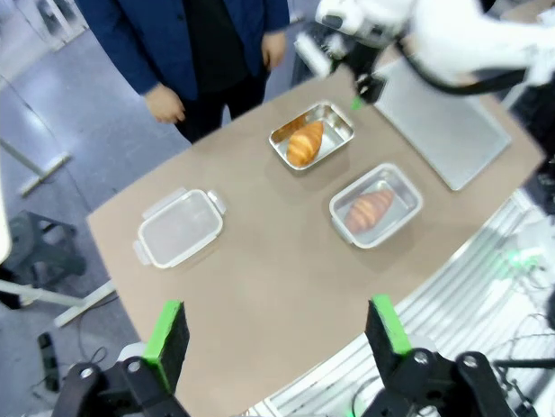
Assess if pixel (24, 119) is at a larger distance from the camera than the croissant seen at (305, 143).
Yes.

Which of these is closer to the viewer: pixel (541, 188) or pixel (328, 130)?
Pixel (328, 130).

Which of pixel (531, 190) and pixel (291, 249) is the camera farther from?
Pixel (531, 190).

